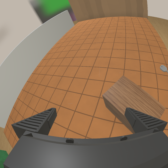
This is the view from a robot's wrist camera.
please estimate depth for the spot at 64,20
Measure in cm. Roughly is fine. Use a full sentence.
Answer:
The spot at 64,20 appears at a camera distance of 60 cm.
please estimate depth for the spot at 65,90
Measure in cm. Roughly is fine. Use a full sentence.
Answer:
The spot at 65,90 appears at a camera distance of 25 cm.
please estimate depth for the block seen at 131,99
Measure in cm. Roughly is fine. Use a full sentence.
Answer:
The block seen at 131,99 appears at a camera distance of 12 cm.
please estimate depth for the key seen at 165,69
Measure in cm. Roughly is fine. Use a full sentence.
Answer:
The key seen at 165,69 appears at a camera distance of 17 cm.
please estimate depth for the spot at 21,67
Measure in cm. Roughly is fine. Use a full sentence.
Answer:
The spot at 21,67 appears at a camera distance of 39 cm.
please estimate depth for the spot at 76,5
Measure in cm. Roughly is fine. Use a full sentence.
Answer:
The spot at 76,5 appears at a camera distance of 52 cm.
